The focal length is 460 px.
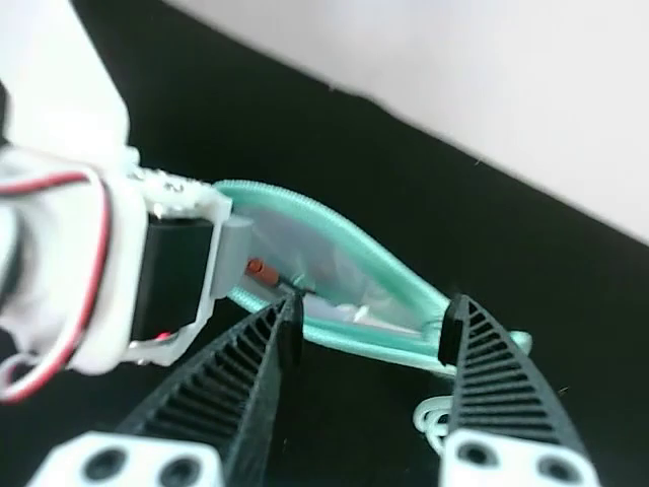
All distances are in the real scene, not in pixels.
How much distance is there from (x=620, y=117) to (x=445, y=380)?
240 mm

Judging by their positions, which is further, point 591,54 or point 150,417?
point 591,54

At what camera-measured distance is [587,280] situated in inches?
15.52

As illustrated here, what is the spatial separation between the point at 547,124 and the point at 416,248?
0.150 m

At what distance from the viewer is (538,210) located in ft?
1.401

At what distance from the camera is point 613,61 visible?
0.319 meters

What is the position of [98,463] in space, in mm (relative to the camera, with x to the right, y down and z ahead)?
(-36, 37, 75)

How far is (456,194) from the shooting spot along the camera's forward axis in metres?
0.440

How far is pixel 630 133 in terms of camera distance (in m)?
0.350

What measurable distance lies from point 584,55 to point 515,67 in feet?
0.172

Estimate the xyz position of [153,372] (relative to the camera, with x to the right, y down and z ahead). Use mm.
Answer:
(-131, 107, 362)

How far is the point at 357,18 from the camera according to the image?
0.418m

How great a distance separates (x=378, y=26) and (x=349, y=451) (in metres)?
0.353

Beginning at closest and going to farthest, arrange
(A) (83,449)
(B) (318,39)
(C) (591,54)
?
(A) (83,449)
(C) (591,54)
(B) (318,39)

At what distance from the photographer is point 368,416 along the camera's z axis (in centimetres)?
34.8

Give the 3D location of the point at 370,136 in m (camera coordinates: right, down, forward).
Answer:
(0.051, -0.103, 0.472)

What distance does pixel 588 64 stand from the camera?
33.0 centimetres

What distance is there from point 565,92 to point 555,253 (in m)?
0.137

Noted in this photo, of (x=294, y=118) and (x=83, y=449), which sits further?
(x=294, y=118)

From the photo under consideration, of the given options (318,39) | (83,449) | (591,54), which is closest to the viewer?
(83,449)

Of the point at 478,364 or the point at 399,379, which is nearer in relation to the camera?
the point at 478,364

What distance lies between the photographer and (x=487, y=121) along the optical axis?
0.421 m

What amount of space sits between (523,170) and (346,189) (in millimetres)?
168
